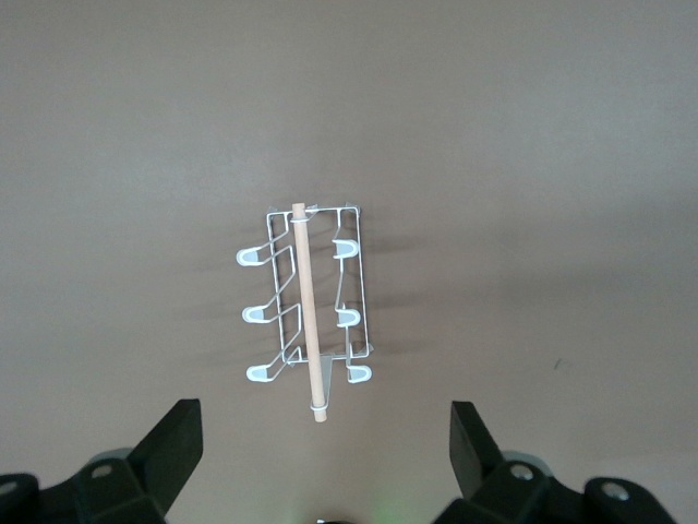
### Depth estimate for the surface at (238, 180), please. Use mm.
617

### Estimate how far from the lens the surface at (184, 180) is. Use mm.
616

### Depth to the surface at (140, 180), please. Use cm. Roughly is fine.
62

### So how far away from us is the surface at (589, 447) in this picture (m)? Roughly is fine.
0.69

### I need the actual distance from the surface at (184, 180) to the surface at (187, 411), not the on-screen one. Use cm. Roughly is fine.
54

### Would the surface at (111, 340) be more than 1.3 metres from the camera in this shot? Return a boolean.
False

